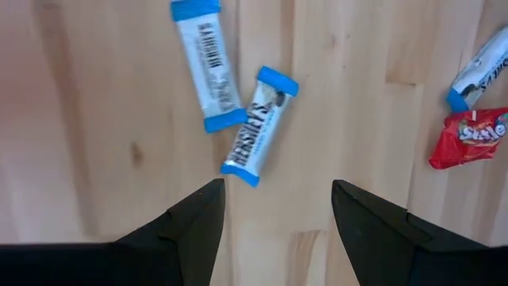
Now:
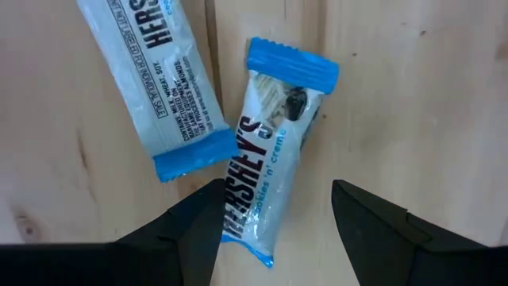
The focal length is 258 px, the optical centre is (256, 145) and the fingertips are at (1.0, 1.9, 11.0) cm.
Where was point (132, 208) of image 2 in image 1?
[188, 147]
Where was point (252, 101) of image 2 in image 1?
[259, 95]
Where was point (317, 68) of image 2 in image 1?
[290, 83]
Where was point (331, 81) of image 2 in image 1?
[295, 91]
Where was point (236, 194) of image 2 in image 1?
[245, 142]
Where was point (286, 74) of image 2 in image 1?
[276, 84]
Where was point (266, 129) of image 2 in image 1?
[265, 109]
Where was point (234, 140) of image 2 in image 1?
[247, 113]
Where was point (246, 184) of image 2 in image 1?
[251, 136]
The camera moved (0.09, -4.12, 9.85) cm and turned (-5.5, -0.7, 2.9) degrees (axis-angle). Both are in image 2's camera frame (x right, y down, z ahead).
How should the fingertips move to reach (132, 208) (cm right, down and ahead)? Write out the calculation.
In image 1: (188, 147)
Lens distortion: small
Without the rotation = (188, 147) rotated by (5.5, 0.7, -2.9) degrees = (191, 126)
Parallax in y = 126 - 208 = -82 px
Pixels from centre = 126 - 145 = -19 px
Depth = (focal length * move down - pixels from centre * move ahead) / parallax = (258 * (-4.12) - (-19) * 9.85) / (-82) = (-1062.96 - (-187.15)) / (-82) = -875.81 / (-82) = 10.7 cm
Right of the camera = (x - centre x) * depth / focal length = (132 - 256) * 10.7 / 258 = -5.1 cm
Down from the camera = (y - centre y) * depth / focal length = (208 - 145) * 10.7 / 258 = 2.6 cm
Offset = (right, down, depth) - fingertips = (-5.1, 2.6, 10.7) - (1.0, 1.9, 11.0) = (-6.1, 0.7, -0.3) cm
Would the fingertips close on that exact spot? no
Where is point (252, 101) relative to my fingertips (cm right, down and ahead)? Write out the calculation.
In image 1: (259, 95)
Lens distortion: small
Without the rotation = (259, 95) rotated by (5.5, 0.7, -2.9) degrees = (259, 69)
Parallax in y = 69 - 101 = -32 px
Pixels from centre = 69 - 145 = -76 px
Depth = (focal length * move down - pixels from centre * move ahead) / parallax = (258 * (-4.12) - (-76) * 9.85) / (-32) = (-1062.96 - (-748.6)) / (-32) = -314.36 / (-32) = 9.8 cm
Right of the camera = (x - centre x) * depth / focal length = (252 - 256) * 9.8 / 258 = -0.2 cm
Down from the camera = (y - centre y) * depth / focal length = (101 - 145) * 9.8 / 258 = -1.7 cm
Offset = (right, down, depth) - fingertips = (-0.2, -1.7, 9.8) - (1.0, 1.9, 11.0) = (-1.2, -3.6, -1.2) cm
Would the fingertips close on that exact spot? no
